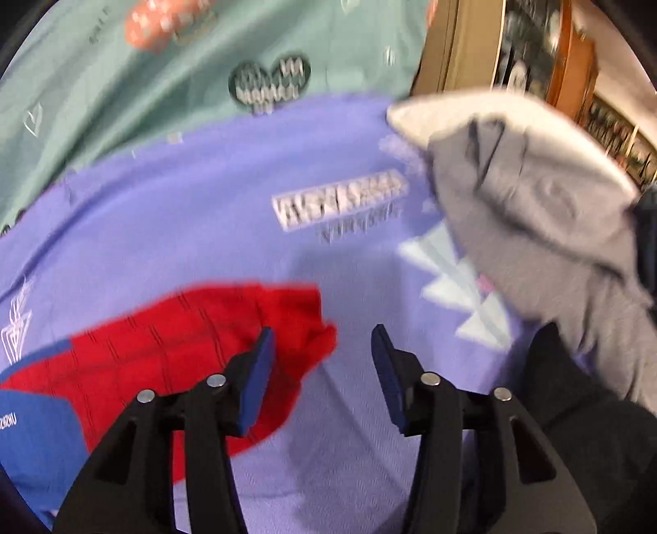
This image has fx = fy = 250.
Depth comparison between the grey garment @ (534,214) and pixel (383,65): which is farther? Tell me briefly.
Pixel (383,65) is further away.
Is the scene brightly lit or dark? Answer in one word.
Bright
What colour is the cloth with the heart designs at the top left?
The cloth with the heart designs is pale green.
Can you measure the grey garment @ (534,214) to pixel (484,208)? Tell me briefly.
roughly 6.4 centimeters
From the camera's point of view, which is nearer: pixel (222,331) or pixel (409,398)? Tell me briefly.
That would be pixel (409,398).
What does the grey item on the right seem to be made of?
Soft knitted fabric
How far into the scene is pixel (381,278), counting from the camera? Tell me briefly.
Looks like 23.1 centimeters.
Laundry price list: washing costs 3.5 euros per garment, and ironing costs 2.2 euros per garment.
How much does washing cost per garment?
Washing costs 3.5 euros per garment.
